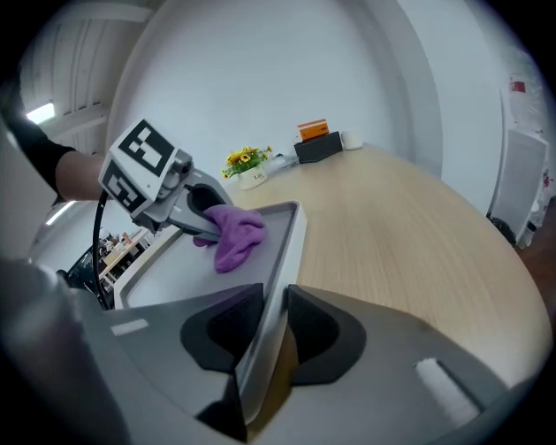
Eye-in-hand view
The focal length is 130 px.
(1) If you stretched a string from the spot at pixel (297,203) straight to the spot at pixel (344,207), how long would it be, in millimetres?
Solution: 78
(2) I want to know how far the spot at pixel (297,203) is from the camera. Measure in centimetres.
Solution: 19.9
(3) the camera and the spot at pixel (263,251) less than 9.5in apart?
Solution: Yes.
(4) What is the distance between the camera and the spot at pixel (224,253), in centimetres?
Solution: 16.0
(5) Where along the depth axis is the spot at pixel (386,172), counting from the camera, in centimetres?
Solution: 24.1
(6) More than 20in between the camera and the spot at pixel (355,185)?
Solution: No.
